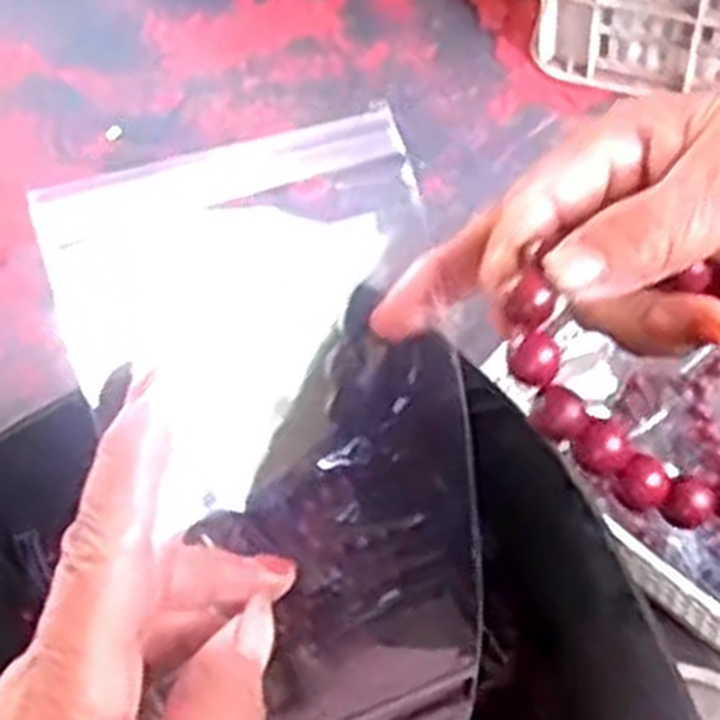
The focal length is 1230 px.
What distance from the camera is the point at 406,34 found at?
44.32 inches

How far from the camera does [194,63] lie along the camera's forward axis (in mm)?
1137

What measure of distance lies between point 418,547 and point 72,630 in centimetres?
56.9

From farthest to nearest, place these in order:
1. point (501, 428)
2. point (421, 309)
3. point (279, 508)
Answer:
point (279, 508)
point (501, 428)
point (421, 309)

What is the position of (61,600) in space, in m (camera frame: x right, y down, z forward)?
(-0.062, 0.050, 0.262)

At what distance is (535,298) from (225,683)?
11.9 centimetres

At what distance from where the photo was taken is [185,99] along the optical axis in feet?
3.650

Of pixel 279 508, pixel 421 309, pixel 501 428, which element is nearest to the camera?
pixel 421 309

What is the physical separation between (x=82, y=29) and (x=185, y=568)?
96.1 cm

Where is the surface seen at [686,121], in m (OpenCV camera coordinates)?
(0.090, -0.066, 0.331)

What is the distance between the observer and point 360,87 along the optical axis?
1.116m

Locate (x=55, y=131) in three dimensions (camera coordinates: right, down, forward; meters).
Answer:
(-0.274, -0.206, 1.101)

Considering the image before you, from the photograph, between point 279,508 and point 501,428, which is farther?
point 279,508

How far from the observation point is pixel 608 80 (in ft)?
3.463

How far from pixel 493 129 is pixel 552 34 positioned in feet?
0.320

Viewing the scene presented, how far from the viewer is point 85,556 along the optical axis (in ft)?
0.866

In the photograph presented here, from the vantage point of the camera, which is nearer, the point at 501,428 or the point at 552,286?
the point at 552,286

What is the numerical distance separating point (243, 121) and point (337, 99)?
87 mm

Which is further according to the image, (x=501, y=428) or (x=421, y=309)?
(x=501, y=428)

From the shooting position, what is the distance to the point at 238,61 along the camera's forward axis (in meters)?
1.142

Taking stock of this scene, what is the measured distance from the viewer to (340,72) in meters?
1.106

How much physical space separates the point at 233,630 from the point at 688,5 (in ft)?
2.629

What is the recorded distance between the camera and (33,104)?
1124 mm
